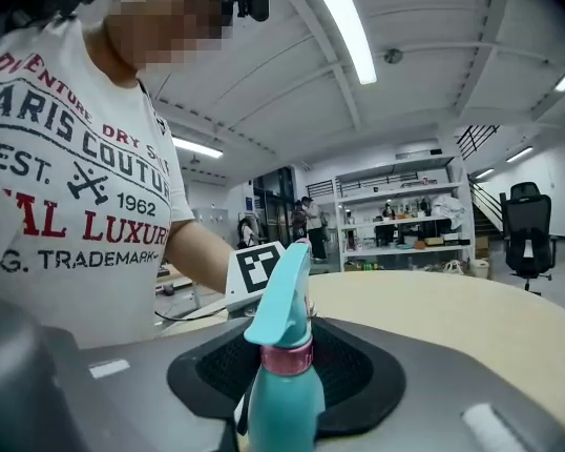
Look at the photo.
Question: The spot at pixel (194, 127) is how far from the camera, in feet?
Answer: 6.3 ft.

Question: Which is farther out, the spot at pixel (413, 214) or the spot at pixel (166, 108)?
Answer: The spot at pixel (413, 214).

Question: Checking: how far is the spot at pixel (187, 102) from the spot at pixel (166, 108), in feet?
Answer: 0.9 ft.

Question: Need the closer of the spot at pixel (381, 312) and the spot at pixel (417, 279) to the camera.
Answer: The spot at pixel (381, 312).

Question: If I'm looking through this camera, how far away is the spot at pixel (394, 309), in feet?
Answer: 1.1 ft.

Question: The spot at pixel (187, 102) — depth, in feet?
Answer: 5.4 ft.

